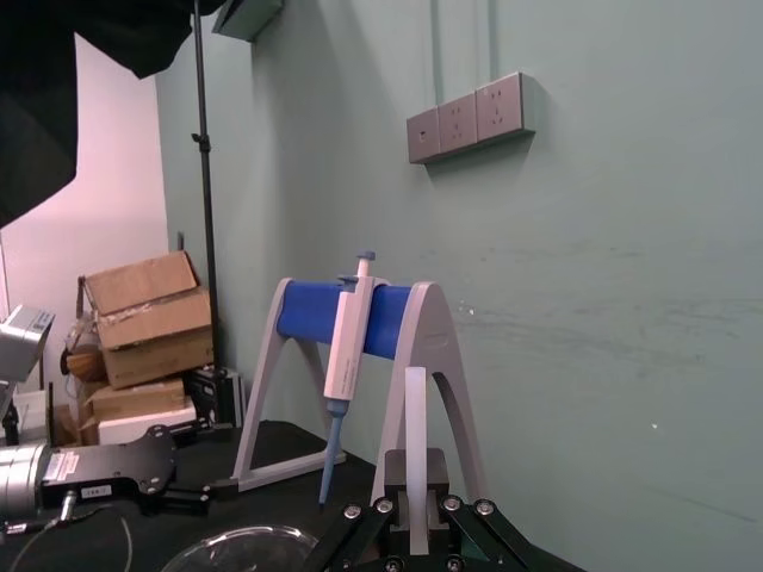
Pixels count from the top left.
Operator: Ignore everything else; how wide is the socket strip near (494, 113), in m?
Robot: 0.090 meters
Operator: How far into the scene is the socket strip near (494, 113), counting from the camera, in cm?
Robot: 74.1 centimeters
